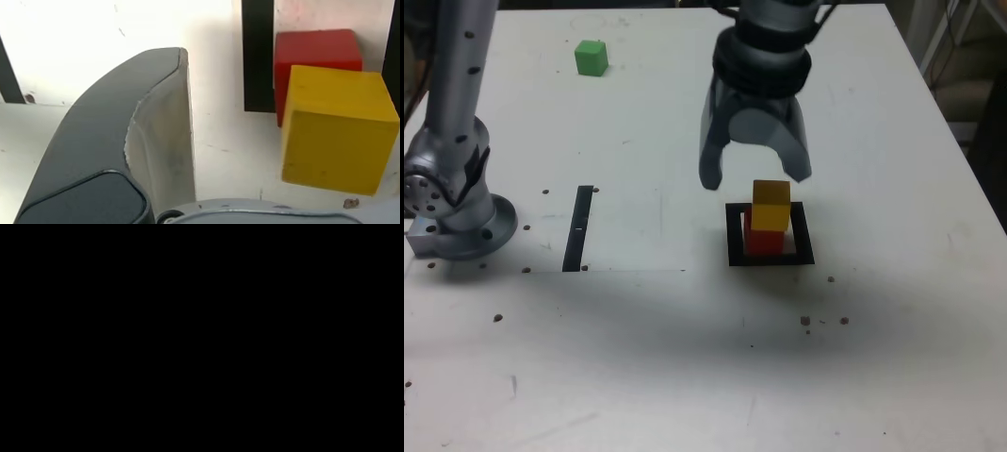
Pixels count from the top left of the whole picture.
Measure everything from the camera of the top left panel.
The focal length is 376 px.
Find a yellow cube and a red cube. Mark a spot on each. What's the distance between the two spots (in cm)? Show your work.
Yellow cube: at (339, 128), depth ≈ 15.0 cm
Red cube: at (318, 50), depth ≈ 18.9 cm
Gap in the image plane ≈ 3.6 cm
Depth gap = 18.9 − 15.0 = 3.9 cm
Straight-line distance = √(gap in the image plane² + depth gap²) = √(3.6² + 3.9²) = 5.3 cm
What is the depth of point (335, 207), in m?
0.274
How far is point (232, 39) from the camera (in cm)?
22.5
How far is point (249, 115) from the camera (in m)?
0.250
